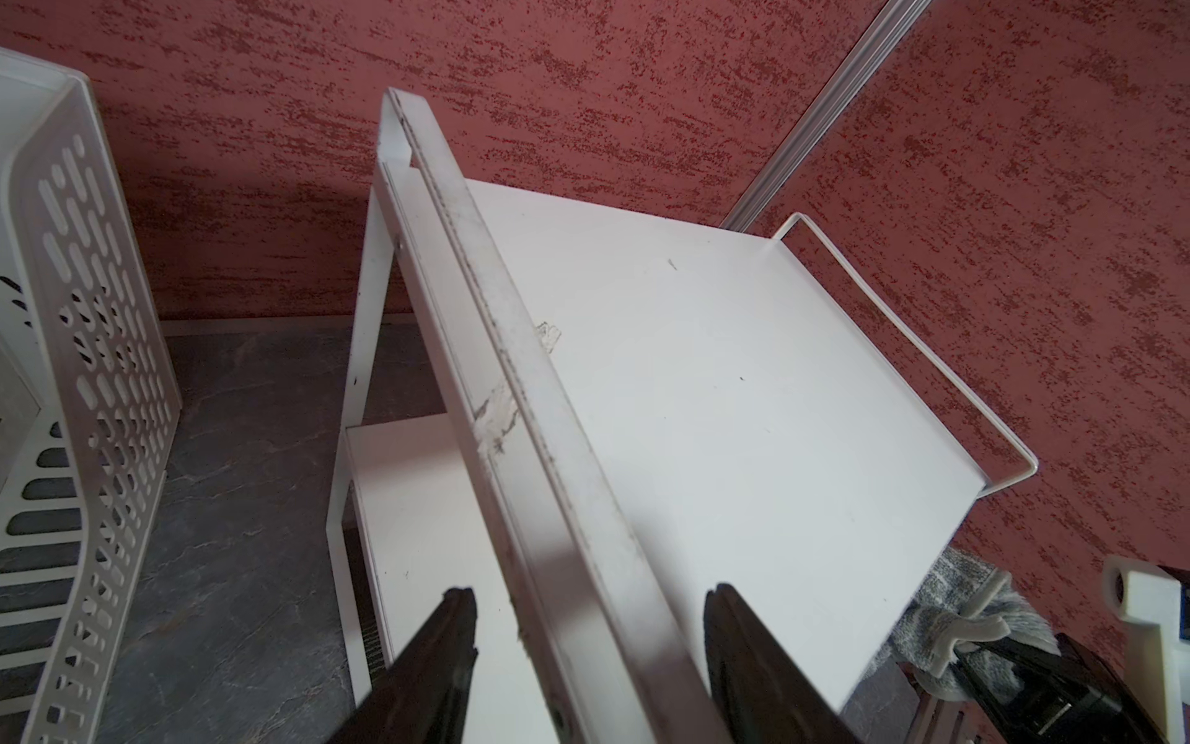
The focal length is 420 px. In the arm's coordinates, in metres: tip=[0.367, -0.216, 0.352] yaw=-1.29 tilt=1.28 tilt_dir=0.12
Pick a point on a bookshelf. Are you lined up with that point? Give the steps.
Bookshelf: at (742, 385)
Where the gripper would land if lowered vertically: (590, 606)
Gap right in the image ~ 0.065 m
Gap up in the image ~ 0.083 m
Image right, in the arm's axes = (cos(yaw), sin(yaw)) = (cos(-1.29), sin(-1.29)) = (0.277, -0.961)
Image up, in the arm's axes = (-sin(yaw), cos(yaw)) = (0.961, 0.277)
Move = gap right * image right + gap up * image up = 0.065 * (0.277, -0.961) + 0.083 * (0.961, 0.277) = (0.098, -0.039) m
New position = tip + move = (0.367, -0.216) + (0.098, -0.039) = (0.465, -0.255) m
Distance to move = sqrt(0.098**2 + (-0.039)**2) = 0.105 m
Lined up (within 0.02 m)? 0.105 >= 0.02, so no
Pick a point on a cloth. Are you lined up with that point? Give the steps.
Cloth: at (952, 618)
Where the gripper would land if lowered vertically: (590, 606)
Gap right in the image ~ 0.330 m
Gap up in the image ~ 0.057 m (as if seen from straight overhead; perspective puts the point's pixel below the landing spot)
Image right, in the arm's axes = (cos(yaw), sin(yaw)) = (cos(-1.29), sin(-1.29)) = (0.277, -0.961)
Image up, in the arm's axes = (-sin(yaw), cos(yaw)) = (0.961, 0.277)
Move = gap right * image right + gap up * image up = 0.330 * (0.277, -0.961) + 0.057 * (0.961, 0.277) = (0.146, -0.301) m
New position = tip + move = (0.367, -0.216) + (0.146, -0.301) = (0.513, -0.517) m
Distance to move = sqrt(0.146**2 + (-0.301)**2) = 0.335 m
Lined up (within 0.02 m)? 0.335 >= 0.02, so no
